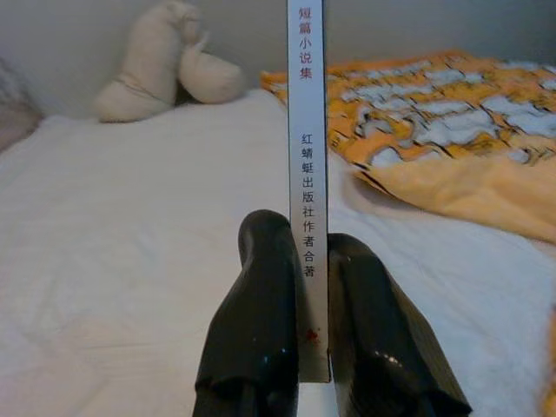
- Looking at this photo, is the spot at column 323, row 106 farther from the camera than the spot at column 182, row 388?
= no
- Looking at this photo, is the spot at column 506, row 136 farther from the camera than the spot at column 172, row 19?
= no
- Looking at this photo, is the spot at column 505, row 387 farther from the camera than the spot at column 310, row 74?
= yes
